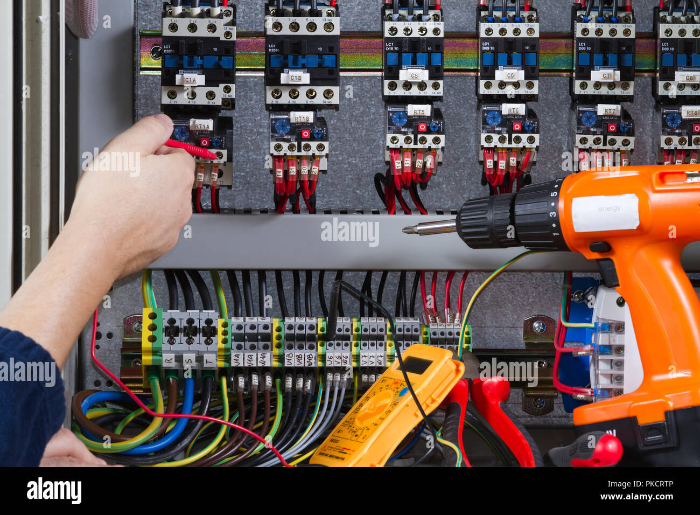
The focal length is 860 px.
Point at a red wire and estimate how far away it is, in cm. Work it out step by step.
Pixel: (174, 415)
Opposite edges: (90, 351), (289, 466)
Apparent size = √((289 − 90)² + (466 − 351)²) = 230 px
True size ≈ 16.7 cm
Depth = focal length × true size / apparent size = 860 × 16.7 / 230 = 62.4 cm
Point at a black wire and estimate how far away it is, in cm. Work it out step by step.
Pixel: (392, 326)
Opposite edges: (335, 281), (443, 461)
Apparent size = √((443 − 335)² + (461 − 281)²) = 210 px
True size ≈ 15.2 cm
Depth = focal length × true size / apparent size = 860 × 15.2 / 210 = 62.2 cm
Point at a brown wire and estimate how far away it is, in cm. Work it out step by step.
Pixel: (110, 433)
Opposite edges: (76, 418), (175, 408)
Apparent size = √((175 − 76)² + (418 − 408)²) = 100 px
True size ≈ 7.2 cm
Depth = focal length × true size / apparent size = 860 × 7.2 / 100 = 61.9 cm
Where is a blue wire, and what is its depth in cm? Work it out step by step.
Pixel: (152, 445)
Opposite edges: (83, 412), (187, 419)
Apparent size = √((187 − 83)² + (419 − 412)²) = 104 px
True size ≈ 7.6 cm
Depth = focal length × true size / apparent size = 860 × 7.6 / 104 = 62.8 cm
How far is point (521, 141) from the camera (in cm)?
65.2
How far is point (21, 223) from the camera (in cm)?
51.6
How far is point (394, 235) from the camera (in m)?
0.650
